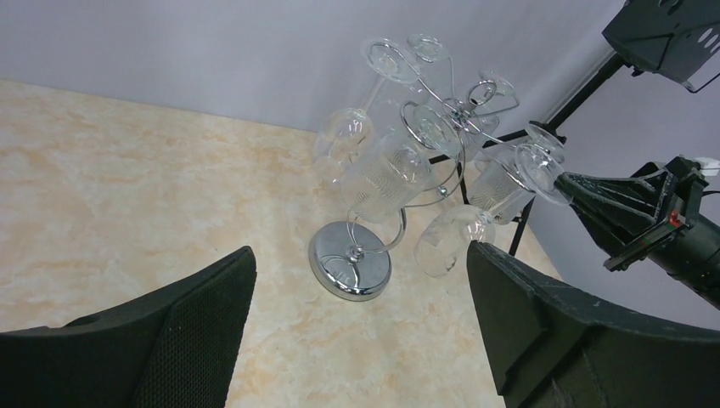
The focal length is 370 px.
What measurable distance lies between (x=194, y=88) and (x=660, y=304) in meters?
1.027

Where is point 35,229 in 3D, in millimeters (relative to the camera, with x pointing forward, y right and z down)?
(445, -406, 31)

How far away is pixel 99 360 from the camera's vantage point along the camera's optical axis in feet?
0.189

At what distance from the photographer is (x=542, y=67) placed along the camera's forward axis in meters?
0.862

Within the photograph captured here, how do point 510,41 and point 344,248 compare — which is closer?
point 344,248

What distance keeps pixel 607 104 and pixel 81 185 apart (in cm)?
107.7

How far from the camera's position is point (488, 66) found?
0.818 metres

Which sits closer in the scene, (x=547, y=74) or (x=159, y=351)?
(x=159, y=351)

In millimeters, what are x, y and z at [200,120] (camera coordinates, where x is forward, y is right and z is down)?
(686, -310, -157)

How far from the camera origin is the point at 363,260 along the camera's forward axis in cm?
61.9

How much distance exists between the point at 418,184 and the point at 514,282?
25.7 cm

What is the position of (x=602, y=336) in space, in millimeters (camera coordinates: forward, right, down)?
(68, 44, 25)

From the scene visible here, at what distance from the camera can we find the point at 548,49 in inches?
32.57

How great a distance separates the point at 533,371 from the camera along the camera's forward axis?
9.4 centimetres

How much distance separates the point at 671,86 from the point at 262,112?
0.860m

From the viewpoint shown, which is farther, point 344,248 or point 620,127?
point 620,127

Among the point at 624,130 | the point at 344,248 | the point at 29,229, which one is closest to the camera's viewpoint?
the point at 29,229

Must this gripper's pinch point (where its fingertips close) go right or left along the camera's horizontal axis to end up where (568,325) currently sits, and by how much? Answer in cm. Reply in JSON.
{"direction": "right", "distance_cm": 4.4}

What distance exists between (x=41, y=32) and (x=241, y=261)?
0.642 metres

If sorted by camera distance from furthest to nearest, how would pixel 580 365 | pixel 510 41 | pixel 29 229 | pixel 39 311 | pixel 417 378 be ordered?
pixel 510 41 > pixel 417 378 > pixel 29 229 > pixel 39 311 > pixel 580 365

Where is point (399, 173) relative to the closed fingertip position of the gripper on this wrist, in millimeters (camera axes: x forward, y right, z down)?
(197, 31, -48)

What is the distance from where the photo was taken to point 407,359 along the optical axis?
0.559m

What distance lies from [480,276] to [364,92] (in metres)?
0.695

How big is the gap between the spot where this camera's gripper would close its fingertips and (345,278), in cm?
44.1

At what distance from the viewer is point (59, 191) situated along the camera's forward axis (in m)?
0.486

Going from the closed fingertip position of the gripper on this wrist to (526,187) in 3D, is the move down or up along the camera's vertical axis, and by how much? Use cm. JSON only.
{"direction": "up", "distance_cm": 3.5}

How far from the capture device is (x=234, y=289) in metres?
0.121
